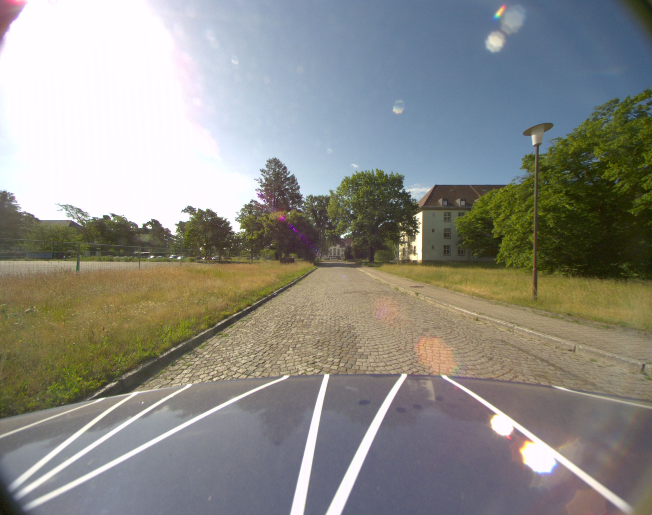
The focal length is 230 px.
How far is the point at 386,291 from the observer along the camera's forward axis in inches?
466

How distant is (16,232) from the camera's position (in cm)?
7066

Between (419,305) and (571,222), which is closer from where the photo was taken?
(419,305)

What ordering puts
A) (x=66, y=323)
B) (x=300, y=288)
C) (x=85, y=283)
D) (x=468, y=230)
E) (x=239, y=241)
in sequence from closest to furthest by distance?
(x=66, y=323) → (x=85, y=283) → (x=300, y=288) → (x=468, y=230) → (x=239, y=241)

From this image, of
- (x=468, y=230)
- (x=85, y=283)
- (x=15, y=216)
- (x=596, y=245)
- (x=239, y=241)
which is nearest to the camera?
(x=85, y=283)

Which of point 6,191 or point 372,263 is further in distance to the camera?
point 6,191

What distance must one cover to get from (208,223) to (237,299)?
156 ft

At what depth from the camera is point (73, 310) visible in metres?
4.90

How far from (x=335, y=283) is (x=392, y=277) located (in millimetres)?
6257

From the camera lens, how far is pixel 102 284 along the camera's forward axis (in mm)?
6847

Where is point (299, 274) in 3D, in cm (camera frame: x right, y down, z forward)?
(-238, 122, 1968)

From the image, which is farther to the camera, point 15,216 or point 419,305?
point 15,216

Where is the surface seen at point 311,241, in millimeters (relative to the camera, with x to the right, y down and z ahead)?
(-3209, -3908, 47167)

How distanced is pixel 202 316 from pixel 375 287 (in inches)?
371

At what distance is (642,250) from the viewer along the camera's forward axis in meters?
13.7

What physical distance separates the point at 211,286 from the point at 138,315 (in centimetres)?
387

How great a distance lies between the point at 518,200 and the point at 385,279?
11.7 m

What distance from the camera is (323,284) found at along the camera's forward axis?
14976 mm

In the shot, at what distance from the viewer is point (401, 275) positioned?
18144mm

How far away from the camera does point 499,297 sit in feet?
27.0

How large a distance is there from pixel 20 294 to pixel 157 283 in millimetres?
2949

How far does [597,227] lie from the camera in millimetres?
15724

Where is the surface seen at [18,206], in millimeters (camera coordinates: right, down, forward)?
(-93557, -16223, 69446)
